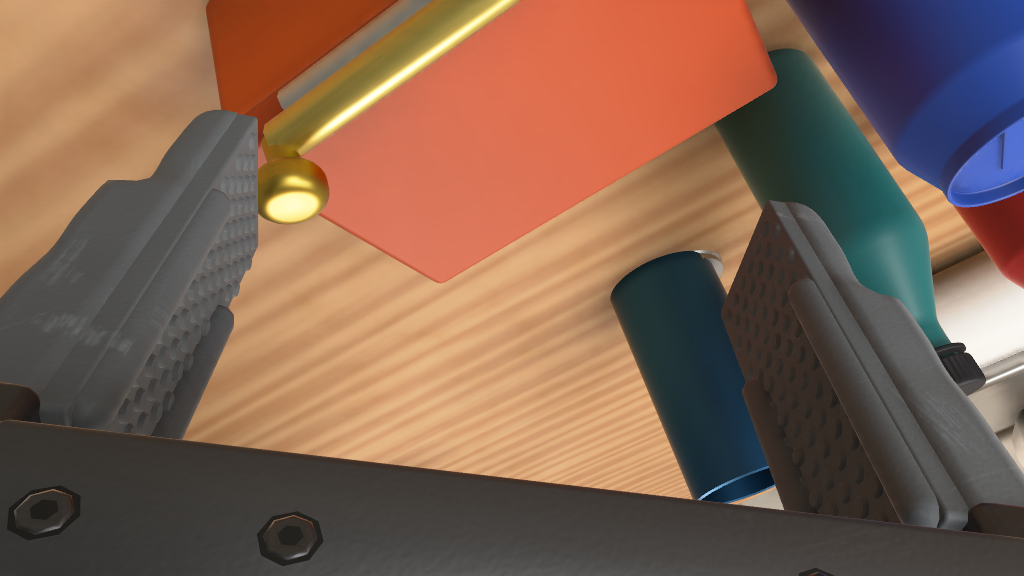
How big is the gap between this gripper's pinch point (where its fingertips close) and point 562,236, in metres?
0.220

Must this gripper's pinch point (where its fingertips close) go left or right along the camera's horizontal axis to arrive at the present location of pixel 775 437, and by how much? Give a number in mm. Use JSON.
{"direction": "right", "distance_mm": 44}

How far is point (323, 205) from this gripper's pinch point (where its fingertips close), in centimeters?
4.1

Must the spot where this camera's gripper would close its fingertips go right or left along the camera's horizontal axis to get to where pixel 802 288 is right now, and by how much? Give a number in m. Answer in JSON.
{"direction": "right", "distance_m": 0.047}

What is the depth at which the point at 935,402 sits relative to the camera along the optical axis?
0.343 feet

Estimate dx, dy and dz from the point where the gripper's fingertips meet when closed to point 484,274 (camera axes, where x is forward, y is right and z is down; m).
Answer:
(0.227, -0.013, 0.006)

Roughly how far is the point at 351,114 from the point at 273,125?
0.057 feet

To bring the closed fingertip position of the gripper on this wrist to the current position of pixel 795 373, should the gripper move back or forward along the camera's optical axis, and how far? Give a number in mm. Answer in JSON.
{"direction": "back", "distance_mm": 24}

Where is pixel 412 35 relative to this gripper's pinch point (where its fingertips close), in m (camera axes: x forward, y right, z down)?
(0.001, -0.019, -0.037)

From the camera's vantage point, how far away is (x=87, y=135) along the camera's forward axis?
0.239 m

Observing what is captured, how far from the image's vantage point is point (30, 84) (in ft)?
0.718

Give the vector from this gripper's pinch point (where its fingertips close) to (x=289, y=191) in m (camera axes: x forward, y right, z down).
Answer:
(0.005, -0.044, -0.007)

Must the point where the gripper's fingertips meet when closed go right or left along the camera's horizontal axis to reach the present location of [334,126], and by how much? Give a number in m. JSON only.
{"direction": "left", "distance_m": 0.037}

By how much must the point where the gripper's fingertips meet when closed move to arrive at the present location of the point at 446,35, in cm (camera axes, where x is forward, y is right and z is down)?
(0.0, -1.2, -3.7)

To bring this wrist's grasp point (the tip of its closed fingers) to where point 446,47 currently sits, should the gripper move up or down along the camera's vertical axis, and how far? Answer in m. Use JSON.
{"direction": "up", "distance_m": 0.035}

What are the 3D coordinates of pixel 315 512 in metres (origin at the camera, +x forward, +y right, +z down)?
(0.062, -0.015, 0.018)

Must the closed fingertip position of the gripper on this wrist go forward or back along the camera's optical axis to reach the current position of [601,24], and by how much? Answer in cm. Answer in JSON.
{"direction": "forward", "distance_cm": 2.8}

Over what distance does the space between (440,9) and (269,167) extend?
4.6 centimetres

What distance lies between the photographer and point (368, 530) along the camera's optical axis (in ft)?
0.202
